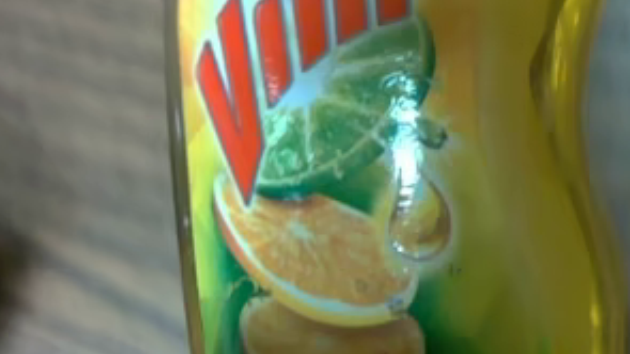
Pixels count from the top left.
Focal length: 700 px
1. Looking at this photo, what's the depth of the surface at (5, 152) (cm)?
14.3 centimetres
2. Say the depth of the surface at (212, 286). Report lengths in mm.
86 millimetres
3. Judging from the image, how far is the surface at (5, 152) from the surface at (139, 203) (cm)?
2.8 centimetres
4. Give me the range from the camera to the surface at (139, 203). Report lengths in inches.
5.4 inches
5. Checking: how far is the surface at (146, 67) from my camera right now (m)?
0.132 metres
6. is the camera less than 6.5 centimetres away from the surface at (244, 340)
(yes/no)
no
